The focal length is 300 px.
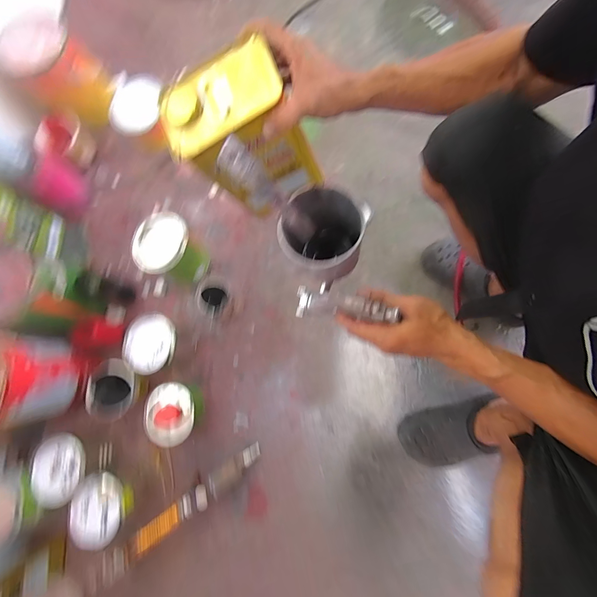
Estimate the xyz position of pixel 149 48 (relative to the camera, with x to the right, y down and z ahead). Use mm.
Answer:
(-412, -694, 853)

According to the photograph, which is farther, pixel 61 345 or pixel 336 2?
pixel 336 2

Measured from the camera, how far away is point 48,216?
0.73 m

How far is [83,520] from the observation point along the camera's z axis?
1.756ft

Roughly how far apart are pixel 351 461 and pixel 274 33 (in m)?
0.73

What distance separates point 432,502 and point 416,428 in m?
0.16

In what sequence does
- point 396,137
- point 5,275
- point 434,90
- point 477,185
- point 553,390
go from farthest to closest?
point 396,137
point 5,275
point 434,90
point 477,185
point 553,390

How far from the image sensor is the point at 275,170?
505 mm

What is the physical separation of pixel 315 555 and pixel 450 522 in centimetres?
28.3

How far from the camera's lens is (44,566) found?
0.54 metres

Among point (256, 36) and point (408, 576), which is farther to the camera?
point (408, 576)

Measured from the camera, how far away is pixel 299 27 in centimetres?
84.0

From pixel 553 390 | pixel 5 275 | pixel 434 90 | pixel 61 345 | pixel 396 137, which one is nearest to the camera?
pixel 553 390

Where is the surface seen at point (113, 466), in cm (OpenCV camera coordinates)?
(-38.1, 34.8, 61.6)

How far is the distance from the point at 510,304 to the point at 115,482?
742 mm

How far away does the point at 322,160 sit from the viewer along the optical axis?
0.74 metres

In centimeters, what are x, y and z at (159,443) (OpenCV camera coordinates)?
(-27.8, 29.4, 60.0)

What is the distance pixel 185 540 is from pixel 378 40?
131.7 cm

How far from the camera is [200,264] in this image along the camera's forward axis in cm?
70.8

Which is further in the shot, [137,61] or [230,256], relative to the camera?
[137,61]

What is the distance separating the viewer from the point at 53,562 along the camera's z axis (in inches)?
21.35

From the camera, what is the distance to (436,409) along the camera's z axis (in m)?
0.62

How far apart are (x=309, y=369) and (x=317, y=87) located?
0.51 metres
